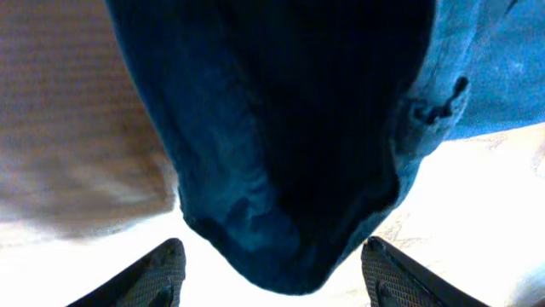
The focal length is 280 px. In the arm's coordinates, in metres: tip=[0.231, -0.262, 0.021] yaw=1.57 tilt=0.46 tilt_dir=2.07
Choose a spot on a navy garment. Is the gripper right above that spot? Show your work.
Navy garment: pixel (252, 90)
Spot straight below the gripper: (271, 252)
Offset right in the picture ≈ -0.001 m
Offset up in the picture ≈ 0.054 m
Picture right, in the arm's axes = (cos(yaw), sin(yaw)) = (cos(1.57), sin(1.57)) = (0.001, 1.000)
Picture up, in the arm's axes = (-sin(yaw), cos(yaw)) = (-1.000, 0.001)
Move = offset right × picture right + offset up × picture up = -0.001 × (0.001, 1.000) + 0.054 × (-1.000, 0.001) = (-0.054, -0.001) m
Target = tip + move = (0.231, -0.262) + (-0.054, -0.001) = (0.177, -0.263) m
Distance to move = √((-0.054)² + (-0.001)²) = 0.054 m
Lined up (within 0.02 m)? 0.054 ≥ 0.02, so no
